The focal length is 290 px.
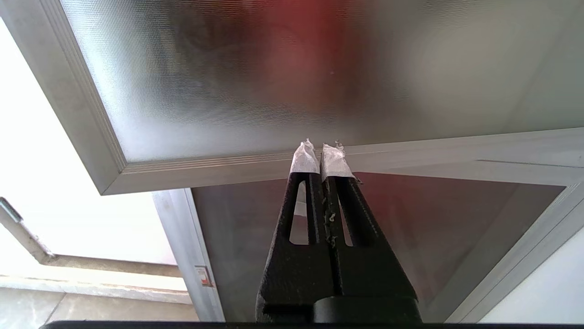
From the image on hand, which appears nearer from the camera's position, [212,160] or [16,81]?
[212,160]

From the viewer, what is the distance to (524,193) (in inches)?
16.52

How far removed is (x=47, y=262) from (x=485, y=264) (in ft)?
4.447

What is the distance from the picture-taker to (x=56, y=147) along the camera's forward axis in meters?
0.717

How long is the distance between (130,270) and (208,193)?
2.605ft

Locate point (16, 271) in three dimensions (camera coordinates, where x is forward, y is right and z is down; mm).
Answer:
(1086, -1034, 396)

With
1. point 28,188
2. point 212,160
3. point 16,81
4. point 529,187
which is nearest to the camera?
point 212,160

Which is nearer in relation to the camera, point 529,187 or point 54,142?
point 529,187

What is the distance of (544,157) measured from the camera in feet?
1.228

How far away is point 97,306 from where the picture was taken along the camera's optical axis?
3.661ft

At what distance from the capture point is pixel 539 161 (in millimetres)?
378

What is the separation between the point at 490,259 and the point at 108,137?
62.4cm

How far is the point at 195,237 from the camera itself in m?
0.548

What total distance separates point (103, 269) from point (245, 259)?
0.763 m

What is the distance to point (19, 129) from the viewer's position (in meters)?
0.689

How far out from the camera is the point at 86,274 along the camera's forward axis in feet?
3.506

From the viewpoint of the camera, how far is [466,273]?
567 millimetres

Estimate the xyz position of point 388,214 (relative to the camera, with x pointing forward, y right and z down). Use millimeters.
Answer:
(469, 155, 80)

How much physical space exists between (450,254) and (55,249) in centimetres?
123.9

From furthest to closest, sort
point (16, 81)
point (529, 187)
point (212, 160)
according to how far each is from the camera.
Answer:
1. point (16, 81)
2. point (529, 187)
3. point (212, 160)

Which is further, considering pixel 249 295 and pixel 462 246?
pixel 249 295

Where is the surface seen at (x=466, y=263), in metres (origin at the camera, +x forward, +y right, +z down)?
(0.544, 0.327, 0.184)

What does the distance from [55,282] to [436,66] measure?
144.6 centimetres
